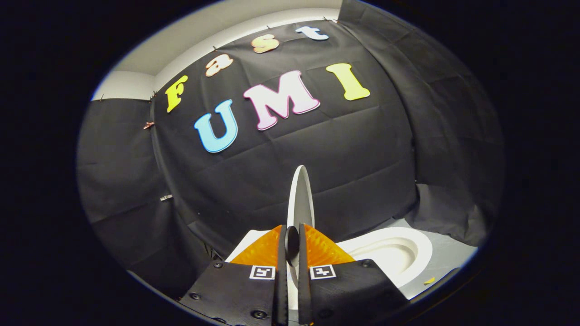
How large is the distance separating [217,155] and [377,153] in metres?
0.91

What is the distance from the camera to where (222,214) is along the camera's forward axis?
0.88 m

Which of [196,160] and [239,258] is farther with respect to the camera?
[196,160]

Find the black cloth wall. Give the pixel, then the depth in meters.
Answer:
(362, 158), 0.715 meters

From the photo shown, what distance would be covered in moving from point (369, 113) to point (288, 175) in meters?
0.58

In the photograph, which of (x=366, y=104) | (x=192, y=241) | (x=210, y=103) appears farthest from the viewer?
(x=192, y=241)

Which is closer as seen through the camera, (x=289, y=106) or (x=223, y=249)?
(x=289, y=106)

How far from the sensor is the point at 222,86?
74.6cm

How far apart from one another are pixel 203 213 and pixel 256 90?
3.297 feet

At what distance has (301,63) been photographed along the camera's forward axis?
68.2 cm

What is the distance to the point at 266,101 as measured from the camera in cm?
72.4

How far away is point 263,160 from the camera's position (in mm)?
774

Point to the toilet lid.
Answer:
(301, 199)

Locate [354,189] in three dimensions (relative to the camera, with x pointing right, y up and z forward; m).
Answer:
(0.319, -0.126, 0.744)

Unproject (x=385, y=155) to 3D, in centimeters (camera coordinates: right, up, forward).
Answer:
(50.0, 8.2, 70.7)

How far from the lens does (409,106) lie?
0.62 m

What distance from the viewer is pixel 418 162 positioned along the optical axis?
0.70 meters

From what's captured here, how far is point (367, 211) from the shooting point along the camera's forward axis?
0.77 meters

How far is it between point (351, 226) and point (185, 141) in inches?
49.89
